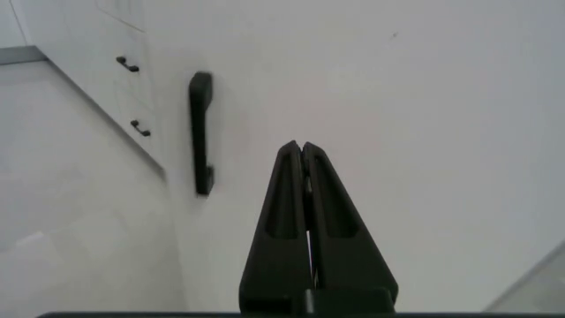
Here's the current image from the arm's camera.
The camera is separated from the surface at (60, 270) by 74.4 centimeters.
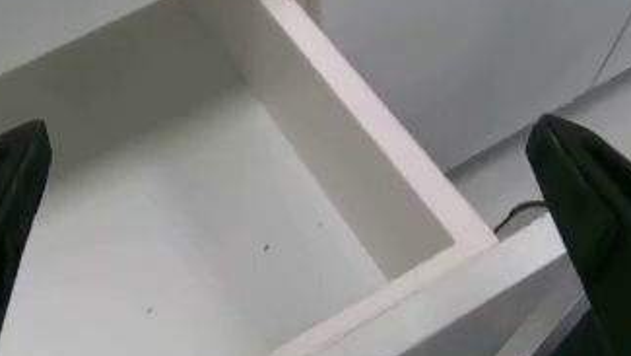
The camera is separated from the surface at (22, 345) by 42.8 centimeters.
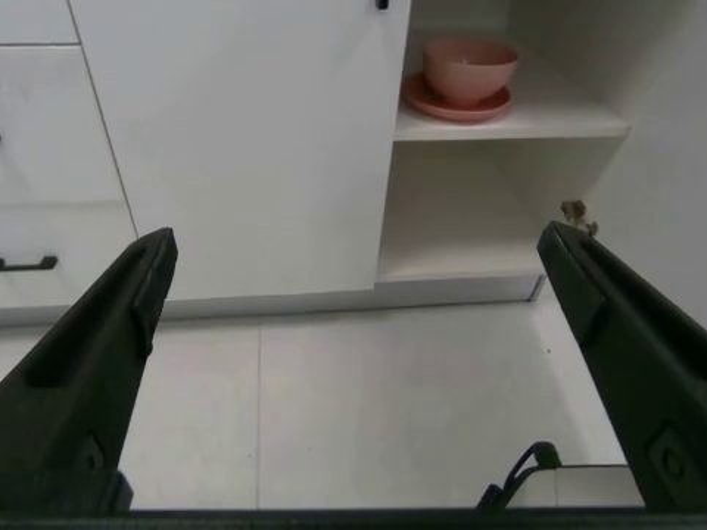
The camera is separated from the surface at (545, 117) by 77.7 centimeters.
